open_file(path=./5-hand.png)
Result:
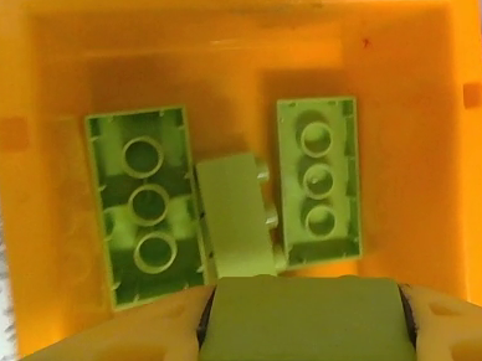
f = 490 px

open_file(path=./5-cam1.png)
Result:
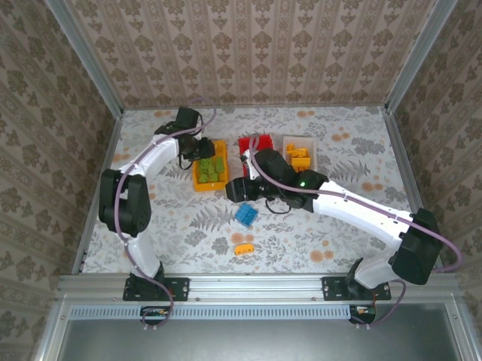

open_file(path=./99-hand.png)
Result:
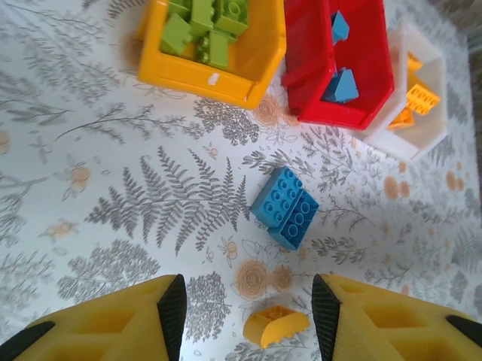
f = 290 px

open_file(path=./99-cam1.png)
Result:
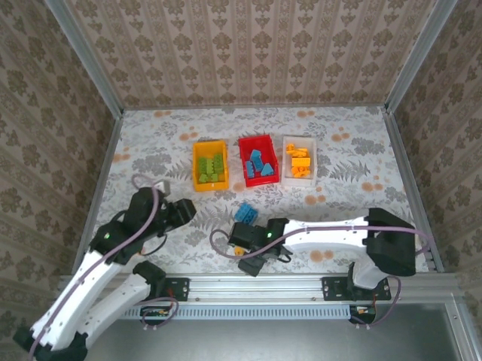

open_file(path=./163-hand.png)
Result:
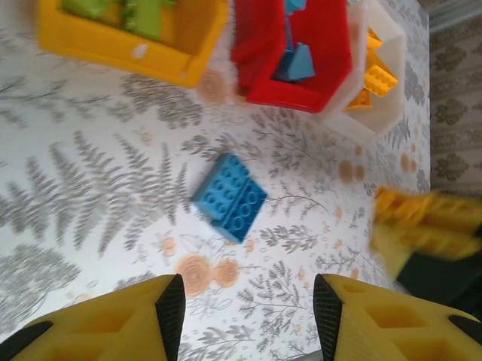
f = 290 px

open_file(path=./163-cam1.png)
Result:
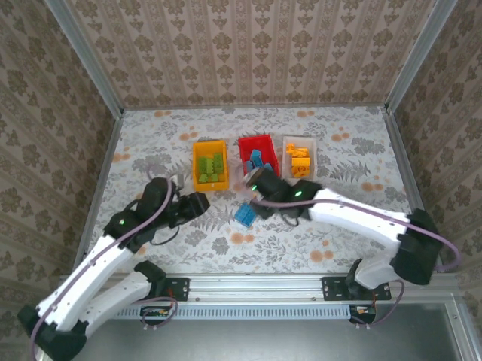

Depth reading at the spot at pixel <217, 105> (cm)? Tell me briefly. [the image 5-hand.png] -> 18.5 centimeters from the camera.
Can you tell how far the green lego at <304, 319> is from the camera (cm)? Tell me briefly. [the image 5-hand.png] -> Close to 7.9 centimeters.
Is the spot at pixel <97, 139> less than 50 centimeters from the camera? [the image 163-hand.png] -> yep
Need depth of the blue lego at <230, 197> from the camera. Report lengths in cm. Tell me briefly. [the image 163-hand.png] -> That's 29.5 centimeters.
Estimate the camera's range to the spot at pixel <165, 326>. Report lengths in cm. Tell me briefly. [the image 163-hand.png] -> That's 7.5 centimeters.
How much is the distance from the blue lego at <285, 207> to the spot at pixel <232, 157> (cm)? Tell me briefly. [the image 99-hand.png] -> About 7.9 centimeters apart.
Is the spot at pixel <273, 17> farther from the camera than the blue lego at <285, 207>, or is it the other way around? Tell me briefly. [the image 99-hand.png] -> The blue lego at <285, 207> is more distant.
